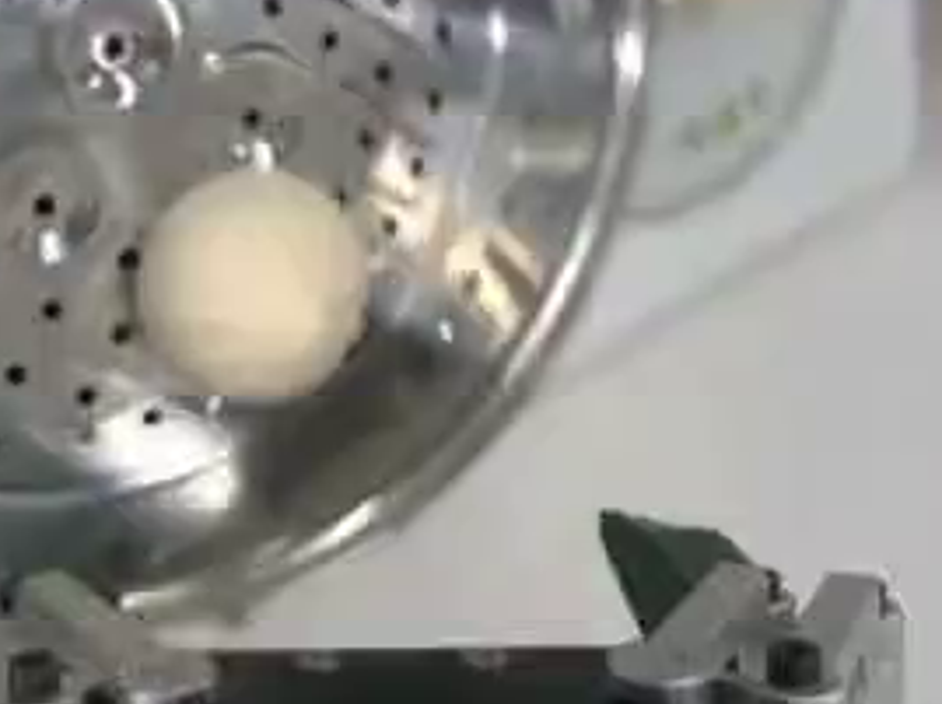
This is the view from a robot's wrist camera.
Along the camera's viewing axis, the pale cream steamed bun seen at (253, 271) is 33.9 cm out.
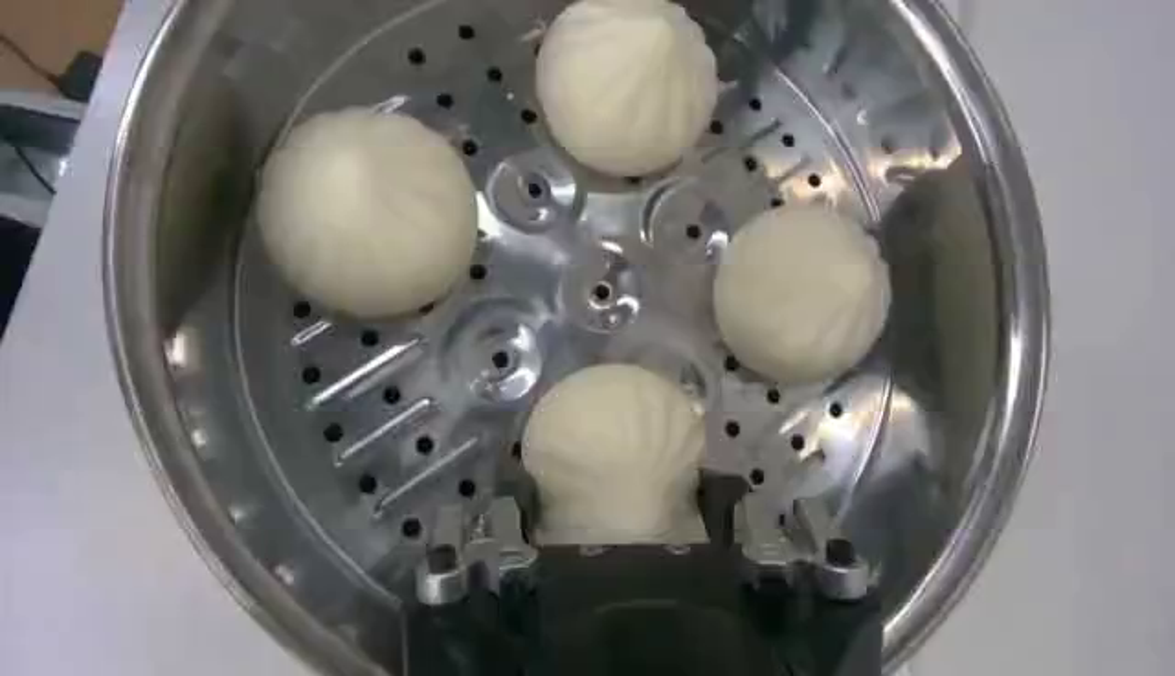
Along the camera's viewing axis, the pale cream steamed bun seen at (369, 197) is 18.9 cm out.
